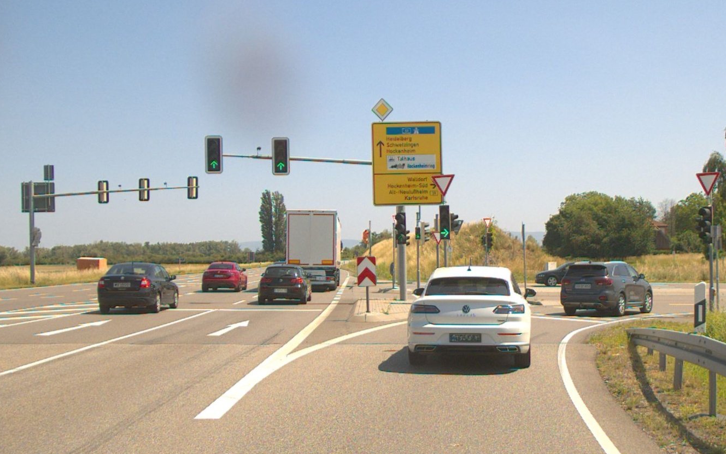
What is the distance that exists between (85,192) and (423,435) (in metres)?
51.5

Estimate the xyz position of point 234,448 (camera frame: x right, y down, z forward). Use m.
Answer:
(-1.06, 1.74, 7.29)

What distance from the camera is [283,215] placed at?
44.7 metres

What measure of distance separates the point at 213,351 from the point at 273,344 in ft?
5.19

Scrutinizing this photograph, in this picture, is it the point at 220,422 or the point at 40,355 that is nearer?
the point at 220,422

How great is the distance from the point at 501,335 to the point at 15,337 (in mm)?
10889

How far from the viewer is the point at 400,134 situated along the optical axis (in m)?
33.5

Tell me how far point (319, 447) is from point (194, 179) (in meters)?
50.4

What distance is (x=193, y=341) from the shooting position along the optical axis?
17231mm

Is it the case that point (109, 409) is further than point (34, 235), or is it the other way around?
point (34, 235)

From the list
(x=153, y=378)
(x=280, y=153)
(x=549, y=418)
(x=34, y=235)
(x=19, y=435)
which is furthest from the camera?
(x=34, y=235)

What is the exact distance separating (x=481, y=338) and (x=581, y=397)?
212 centimetres

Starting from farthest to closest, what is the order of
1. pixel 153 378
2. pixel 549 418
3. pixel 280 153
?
pixel 280 153 → pixel 153 378 → pixel 549 418

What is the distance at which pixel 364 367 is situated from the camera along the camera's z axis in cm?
1282

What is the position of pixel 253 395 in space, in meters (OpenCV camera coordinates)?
(-1.25, 1.84, 10.15)

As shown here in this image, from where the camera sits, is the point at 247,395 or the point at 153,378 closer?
the point at 247,395

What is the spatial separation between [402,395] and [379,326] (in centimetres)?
1093

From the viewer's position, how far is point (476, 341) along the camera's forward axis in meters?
11.7

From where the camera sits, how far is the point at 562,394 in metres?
10.1

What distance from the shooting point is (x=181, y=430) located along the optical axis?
8057mm

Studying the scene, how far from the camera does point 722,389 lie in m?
10.6

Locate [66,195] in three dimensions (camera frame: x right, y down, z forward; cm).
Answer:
(-1828, -186, 5576)

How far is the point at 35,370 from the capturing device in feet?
41.7
